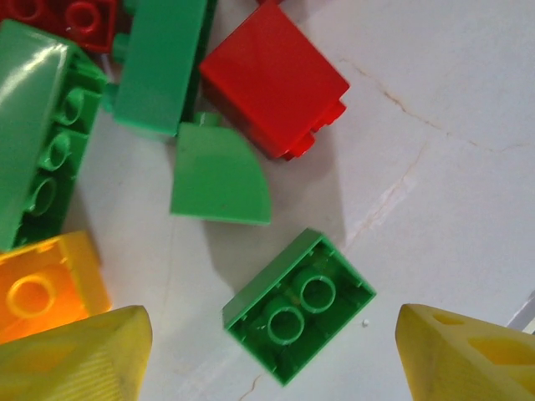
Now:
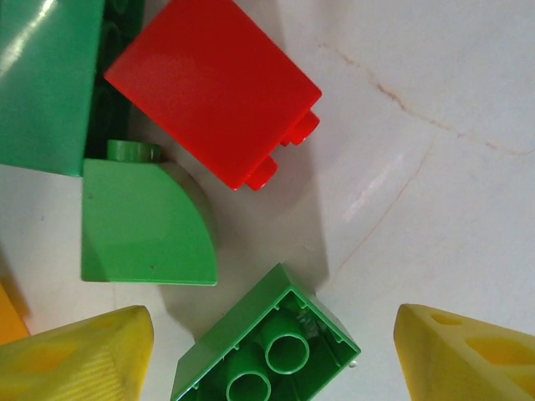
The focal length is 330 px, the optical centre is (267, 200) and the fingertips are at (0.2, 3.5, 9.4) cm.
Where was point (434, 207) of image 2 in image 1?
[430, 190]
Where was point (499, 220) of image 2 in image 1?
[482, 204]
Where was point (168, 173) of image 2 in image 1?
[238, 136]
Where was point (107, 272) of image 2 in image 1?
[191, 207]
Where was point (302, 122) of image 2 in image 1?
[333, 107]
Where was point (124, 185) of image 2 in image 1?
[207, 142]
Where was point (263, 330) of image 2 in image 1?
[297, 276]
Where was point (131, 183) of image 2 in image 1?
[212, 141]
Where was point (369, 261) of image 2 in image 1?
[379, 232]
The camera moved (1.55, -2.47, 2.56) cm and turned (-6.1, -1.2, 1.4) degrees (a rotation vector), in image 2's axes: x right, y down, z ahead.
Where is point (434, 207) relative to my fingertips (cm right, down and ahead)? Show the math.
In image 1: (430, 190)
Lens distortion: small
With the camera's turn undone = (430, 190) rotated by (6.1, 1.2, -1.4) degrees = (440, 150)
Shift in y = 150 - 207 = -57 px
Pixels from centre = 150 - 200 = -50 px
Depth = (focal length * move down - pixels from centre * move ahead) / shift = (330 * (-2.47) - (-50) * 2.56) / (-57) = (-815.1 - (-128)) / (-57) = -687.1 / (-57) = 12.1 cm
Right of the camera = (x - centre x) * depth / focal length = (434 - 267) * 12.1 / 330 = 6.1 cm
Down from the camera = (y - centre y) * depth / focal length = (207 - 200) * 12.1 / 330 = 0.3 cm
From the fingertips = (right, down, depth) - fingertips = (6.1, 0.3, 12.1) - (0.2, 3.5, 9.4) = (5.9, -3.2, 2.7) cm
If I closed now, would that point be between the fingertips? no
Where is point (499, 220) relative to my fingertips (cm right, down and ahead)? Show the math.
In image 1: (482, 204)
Lens distortion: small
With the camera's turn undone = (482, 204) rotated by (6.1, 1.2, -1.4) degrees = (493, 163)
Shift in y = 163 - 220 = -57 px
Pixels from centre = 163 - 200 = -37 px
Depth = (focal length * move down - pixels from centre * move ahead) / shift = (330 * (-2.47) - (-37) * 2.56) / (-57) = (-815.1 - (-94.72)) / (-57) = -720.38 / (-57) = 12.6 cm
Right of the camera = (x - centre x) * depth / focal length = (499 - 267) * 12.6 / 330 = 8.9 cm
Down from the camera = (y - centre y) * depth / focal length = (220 - 200) * 12.6 / 330 = 0.8 cm
From the fingertips = (right, down, depth) - fingertips = (8.9, 0.8, 12.6) - (0.2, 3.5, 9.4) = (8.7, -2.7, 3.2) cm
If I closed now, would that point be between the fingertips? no
